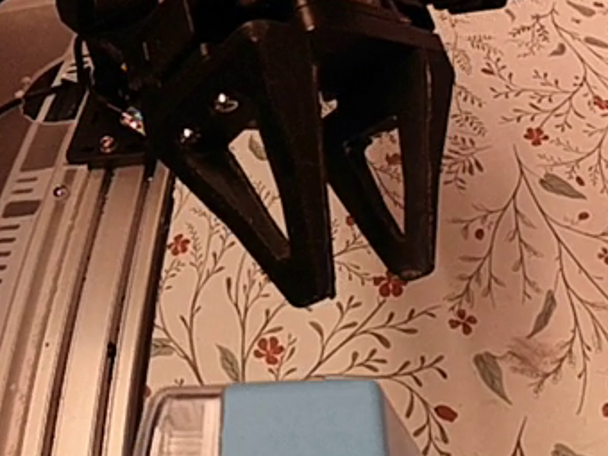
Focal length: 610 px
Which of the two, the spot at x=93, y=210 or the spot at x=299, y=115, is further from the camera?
the spot at x=93, y=210

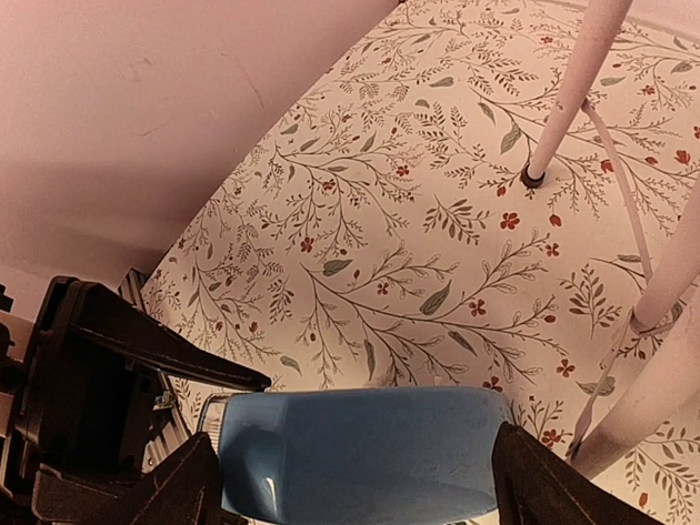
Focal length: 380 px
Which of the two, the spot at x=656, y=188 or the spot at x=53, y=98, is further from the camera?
the spot at x=53, y=98

